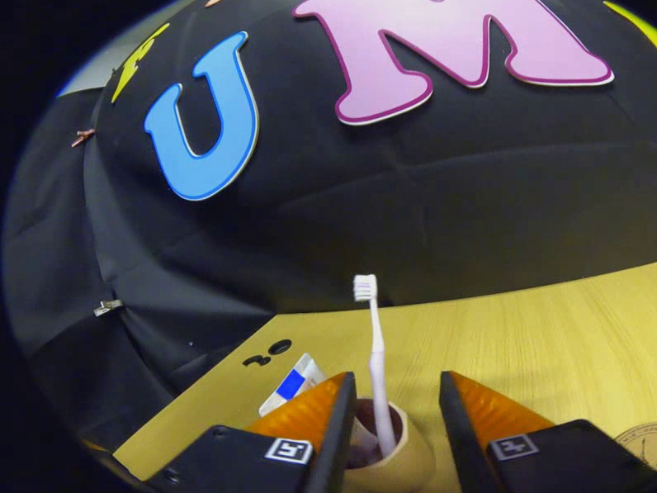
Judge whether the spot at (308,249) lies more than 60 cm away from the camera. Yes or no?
No
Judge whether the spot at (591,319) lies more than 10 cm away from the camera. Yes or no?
Yes
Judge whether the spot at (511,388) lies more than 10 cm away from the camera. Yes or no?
Yes
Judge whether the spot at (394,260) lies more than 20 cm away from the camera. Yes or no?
Yes
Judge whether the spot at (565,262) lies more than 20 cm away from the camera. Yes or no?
Yes
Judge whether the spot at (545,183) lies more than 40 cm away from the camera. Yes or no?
No
